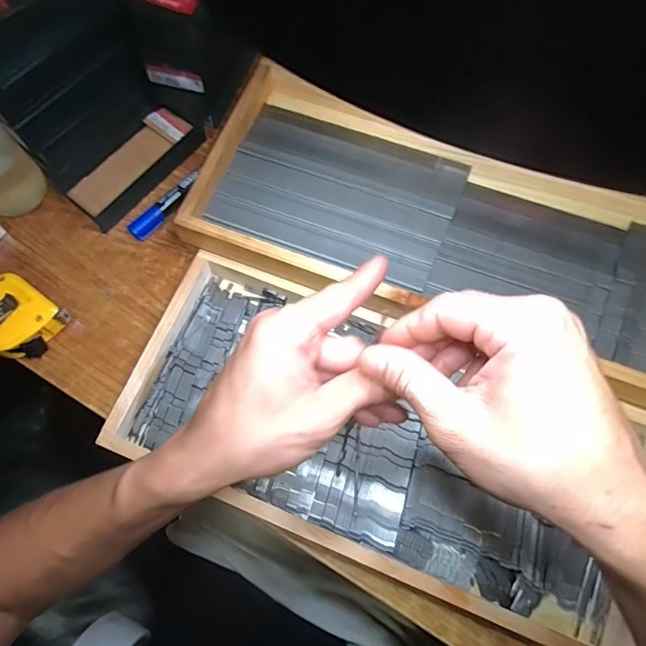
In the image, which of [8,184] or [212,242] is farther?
[8,184]

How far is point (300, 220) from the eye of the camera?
436mm

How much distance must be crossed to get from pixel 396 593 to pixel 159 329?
29.3 centimetres

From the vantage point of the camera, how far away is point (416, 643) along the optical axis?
48.3 centimetres

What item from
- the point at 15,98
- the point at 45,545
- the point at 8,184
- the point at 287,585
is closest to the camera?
the point at 45,545

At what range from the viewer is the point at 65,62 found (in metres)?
0.409

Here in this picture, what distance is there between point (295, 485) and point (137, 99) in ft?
1.349

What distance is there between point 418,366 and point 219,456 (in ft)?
0.366

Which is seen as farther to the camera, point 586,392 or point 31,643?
point 31,643

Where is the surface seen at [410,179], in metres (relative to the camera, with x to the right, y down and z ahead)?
(0.078, -0.129, 0.455)

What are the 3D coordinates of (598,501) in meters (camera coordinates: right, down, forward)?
(0.106, 0.070, 0.180)

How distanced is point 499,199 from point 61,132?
0.412 metres

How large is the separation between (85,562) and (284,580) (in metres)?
0.327

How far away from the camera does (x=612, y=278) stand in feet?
1.377

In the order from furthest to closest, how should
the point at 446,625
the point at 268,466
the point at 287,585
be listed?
the point at 287,585 > the point at 446,625 > the point at 268,466

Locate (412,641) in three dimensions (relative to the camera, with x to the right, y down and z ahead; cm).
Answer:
(10.0, 35.9, 48.5)

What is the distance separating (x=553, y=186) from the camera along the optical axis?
466 millimetres

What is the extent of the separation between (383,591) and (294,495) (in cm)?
10.3

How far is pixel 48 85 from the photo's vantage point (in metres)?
0.404

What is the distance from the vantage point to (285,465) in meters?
0.235

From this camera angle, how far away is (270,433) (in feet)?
0.742

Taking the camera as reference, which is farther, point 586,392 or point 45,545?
point 45,545

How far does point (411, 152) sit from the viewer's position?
18.58 inches
